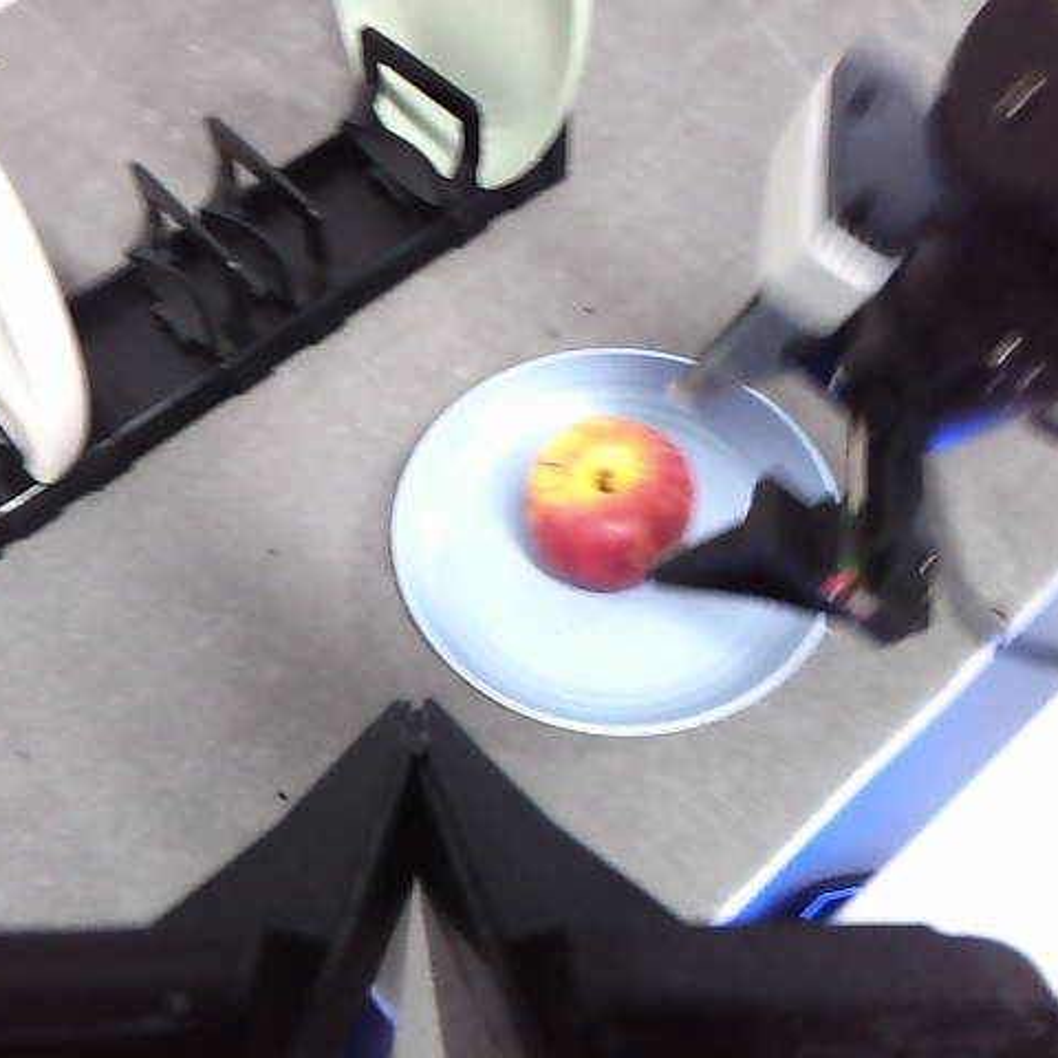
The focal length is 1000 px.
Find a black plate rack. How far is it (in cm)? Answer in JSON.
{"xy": [232, 285], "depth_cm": 50.4}
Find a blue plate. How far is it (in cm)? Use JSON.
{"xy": [653, 660], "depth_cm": 44.0}
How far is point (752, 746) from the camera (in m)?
0.421
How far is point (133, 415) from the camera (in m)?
0.540
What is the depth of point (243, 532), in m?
0.504
